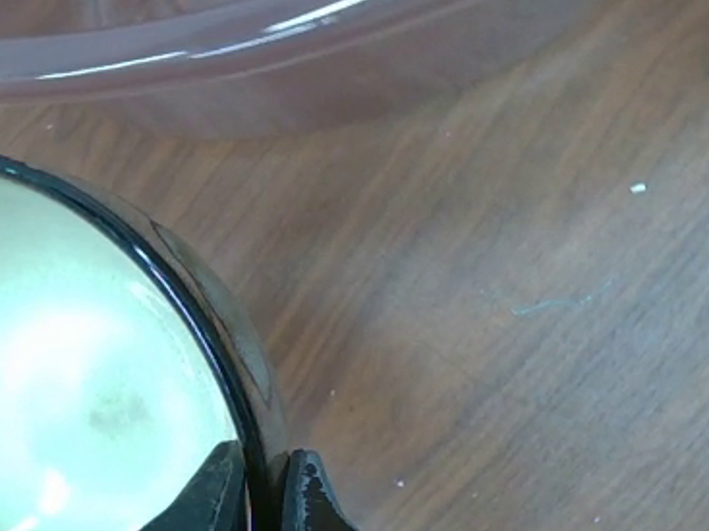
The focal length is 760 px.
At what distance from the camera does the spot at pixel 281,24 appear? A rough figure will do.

17 centimeters

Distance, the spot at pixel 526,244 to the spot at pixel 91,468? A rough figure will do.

19 centimeters

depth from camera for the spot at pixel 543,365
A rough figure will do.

30 centimeters

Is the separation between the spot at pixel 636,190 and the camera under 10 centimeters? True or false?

False

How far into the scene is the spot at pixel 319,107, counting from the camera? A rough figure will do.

33 centimeters

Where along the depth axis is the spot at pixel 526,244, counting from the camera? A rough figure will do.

31 centimeters

